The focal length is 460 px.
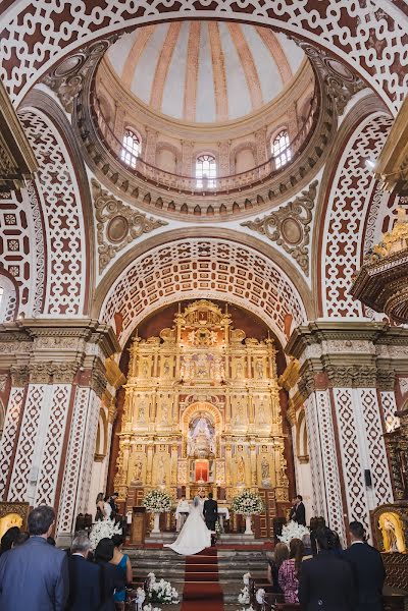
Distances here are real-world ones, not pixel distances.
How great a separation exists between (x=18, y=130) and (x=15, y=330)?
1052cm

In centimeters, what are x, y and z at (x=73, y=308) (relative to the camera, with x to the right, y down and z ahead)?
(-463, 9, 1628)

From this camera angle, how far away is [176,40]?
19.4 m

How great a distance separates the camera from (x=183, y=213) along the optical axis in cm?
1780

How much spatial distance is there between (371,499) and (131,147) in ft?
50.6

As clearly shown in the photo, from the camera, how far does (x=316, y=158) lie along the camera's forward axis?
15359 mm

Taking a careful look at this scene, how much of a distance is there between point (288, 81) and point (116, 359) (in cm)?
1401

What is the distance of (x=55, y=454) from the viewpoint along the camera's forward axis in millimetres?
14133

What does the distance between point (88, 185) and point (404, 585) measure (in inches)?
553

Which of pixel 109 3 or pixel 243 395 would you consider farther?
pixel 243 395

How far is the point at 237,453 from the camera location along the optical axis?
2031 cm

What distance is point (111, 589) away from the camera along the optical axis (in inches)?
180

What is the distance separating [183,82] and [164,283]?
8.93 meters

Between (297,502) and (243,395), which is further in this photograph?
(243,395)

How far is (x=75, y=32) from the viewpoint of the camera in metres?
8.53

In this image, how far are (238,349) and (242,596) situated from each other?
1346 cm

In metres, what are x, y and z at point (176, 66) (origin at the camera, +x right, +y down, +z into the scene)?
(-1.18, -10.45, 19.97)

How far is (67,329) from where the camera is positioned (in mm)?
15812

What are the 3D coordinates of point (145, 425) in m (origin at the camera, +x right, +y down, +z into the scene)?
(-2.67, 5.46, 20.84)

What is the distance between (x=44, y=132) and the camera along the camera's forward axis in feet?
44.6

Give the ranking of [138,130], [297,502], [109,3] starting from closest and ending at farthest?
[109,3], [297,502], [138,130]

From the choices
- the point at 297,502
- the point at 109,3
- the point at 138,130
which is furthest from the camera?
the point at 138,130

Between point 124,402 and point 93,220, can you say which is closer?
point 93,220
